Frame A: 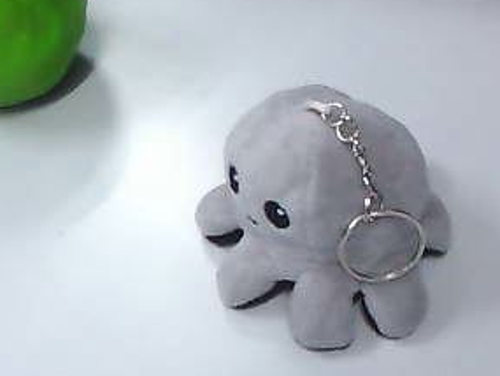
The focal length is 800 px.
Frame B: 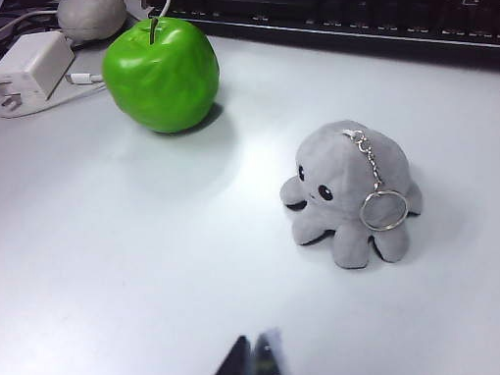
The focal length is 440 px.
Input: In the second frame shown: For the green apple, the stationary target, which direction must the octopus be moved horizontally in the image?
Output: Left
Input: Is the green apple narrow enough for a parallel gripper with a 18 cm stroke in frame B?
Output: Yes
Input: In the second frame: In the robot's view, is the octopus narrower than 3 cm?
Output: No
